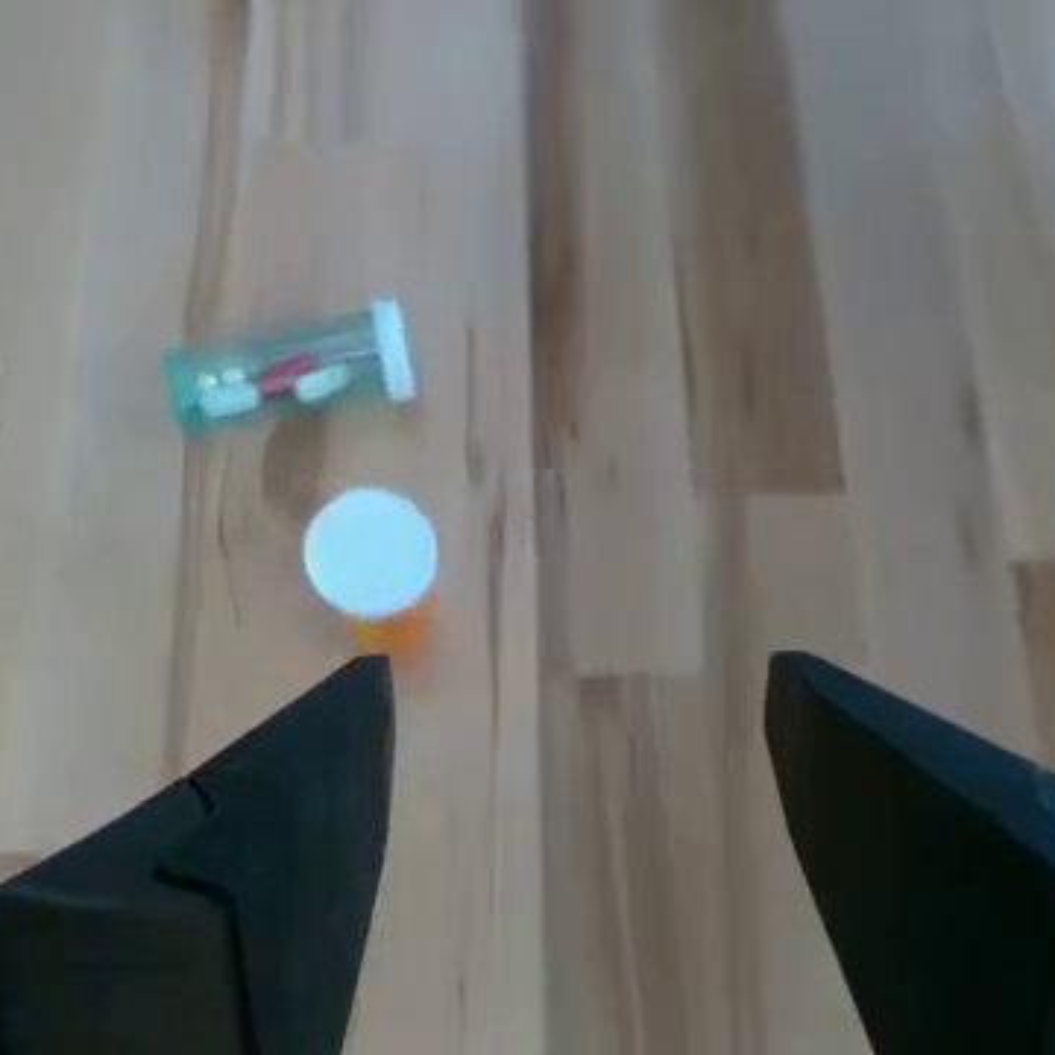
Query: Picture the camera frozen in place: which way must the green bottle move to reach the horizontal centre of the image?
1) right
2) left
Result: 1)
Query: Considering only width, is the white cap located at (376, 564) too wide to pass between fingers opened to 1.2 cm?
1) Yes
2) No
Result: 1)
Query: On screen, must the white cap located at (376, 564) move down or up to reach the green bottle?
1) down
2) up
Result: 2)
